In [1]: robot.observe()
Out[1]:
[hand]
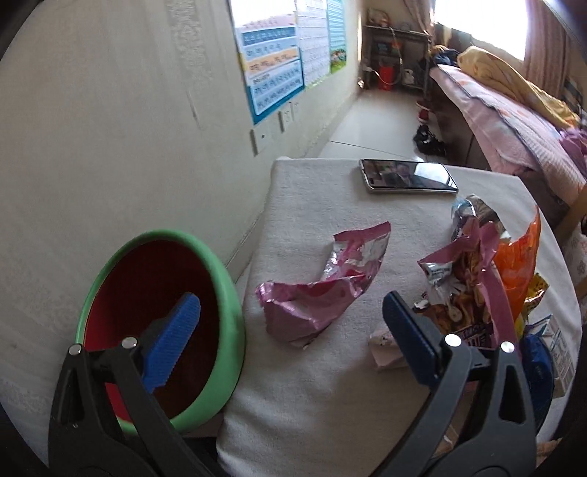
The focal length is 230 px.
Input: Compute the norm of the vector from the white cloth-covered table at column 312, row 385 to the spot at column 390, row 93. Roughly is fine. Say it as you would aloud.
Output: Ninety-eight inches
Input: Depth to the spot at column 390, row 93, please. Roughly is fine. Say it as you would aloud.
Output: Seventy-three inches
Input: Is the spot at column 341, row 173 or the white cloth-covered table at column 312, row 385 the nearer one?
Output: The white cloth-covered table at column 312, row 385
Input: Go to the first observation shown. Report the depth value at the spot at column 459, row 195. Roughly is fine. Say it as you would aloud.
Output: Eleven inches
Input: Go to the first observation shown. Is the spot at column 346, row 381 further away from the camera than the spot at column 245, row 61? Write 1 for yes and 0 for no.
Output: 0
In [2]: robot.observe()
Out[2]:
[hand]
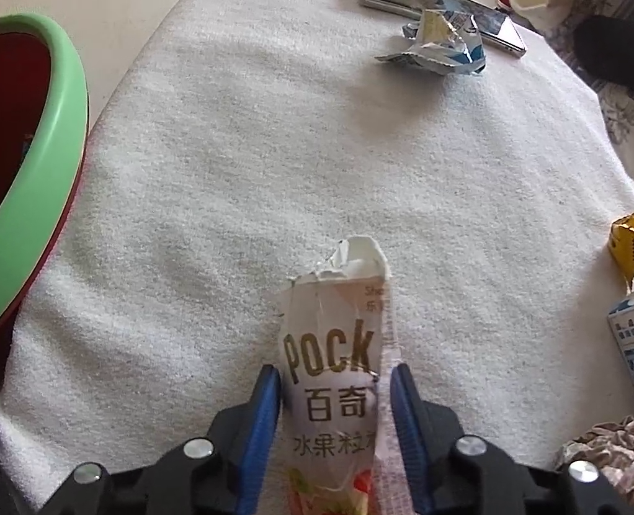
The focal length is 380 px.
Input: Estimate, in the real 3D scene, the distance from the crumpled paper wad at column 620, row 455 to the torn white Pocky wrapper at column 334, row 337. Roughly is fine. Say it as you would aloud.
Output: Five inches
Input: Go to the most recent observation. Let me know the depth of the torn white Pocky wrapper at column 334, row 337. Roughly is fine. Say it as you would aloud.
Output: Four inches
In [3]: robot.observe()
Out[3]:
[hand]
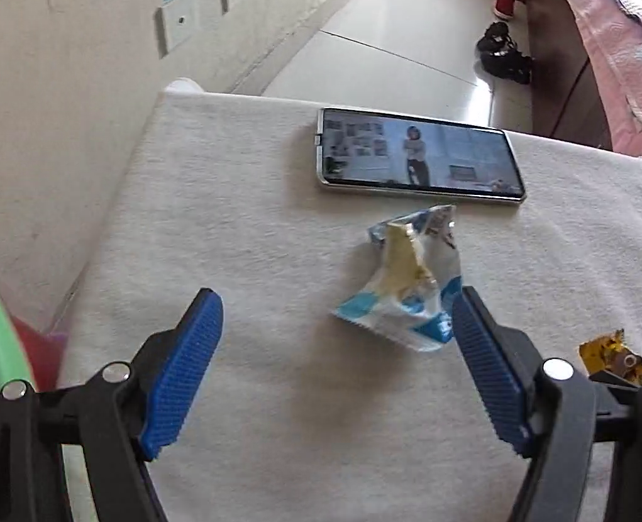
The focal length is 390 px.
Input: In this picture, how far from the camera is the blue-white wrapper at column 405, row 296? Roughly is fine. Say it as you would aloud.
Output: Eight inches
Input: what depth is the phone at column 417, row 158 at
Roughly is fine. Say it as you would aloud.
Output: Ten inches
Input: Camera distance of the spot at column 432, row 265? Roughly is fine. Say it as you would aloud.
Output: Eight inches
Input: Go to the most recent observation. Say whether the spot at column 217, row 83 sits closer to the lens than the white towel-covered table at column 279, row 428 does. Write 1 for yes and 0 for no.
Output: 0
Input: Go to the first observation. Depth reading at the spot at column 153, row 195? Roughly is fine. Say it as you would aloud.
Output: Fifteen inches
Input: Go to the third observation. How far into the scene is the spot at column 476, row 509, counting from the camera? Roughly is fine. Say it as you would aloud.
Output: Seven inches
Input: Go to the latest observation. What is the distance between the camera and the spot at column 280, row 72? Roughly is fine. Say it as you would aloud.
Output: Thirty-eight inches
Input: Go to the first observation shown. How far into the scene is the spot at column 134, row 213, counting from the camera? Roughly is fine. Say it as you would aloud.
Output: Fourteen inches
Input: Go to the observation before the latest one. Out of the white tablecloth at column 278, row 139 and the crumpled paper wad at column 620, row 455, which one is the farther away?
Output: The white tablecloth
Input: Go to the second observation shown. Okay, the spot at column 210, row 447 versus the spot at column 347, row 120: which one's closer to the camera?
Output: The spot at column 210, row 447
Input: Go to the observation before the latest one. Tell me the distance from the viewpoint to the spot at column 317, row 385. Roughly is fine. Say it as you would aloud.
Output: Four inches
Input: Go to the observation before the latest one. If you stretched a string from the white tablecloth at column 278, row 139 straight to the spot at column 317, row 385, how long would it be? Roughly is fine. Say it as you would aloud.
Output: Five inches
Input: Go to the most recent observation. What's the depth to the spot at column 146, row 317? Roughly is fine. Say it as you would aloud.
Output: Eight inches
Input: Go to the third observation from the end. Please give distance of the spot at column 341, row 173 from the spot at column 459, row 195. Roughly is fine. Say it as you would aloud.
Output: Eight inches
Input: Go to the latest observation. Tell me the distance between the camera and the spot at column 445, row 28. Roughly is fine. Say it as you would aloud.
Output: Forty-six inches
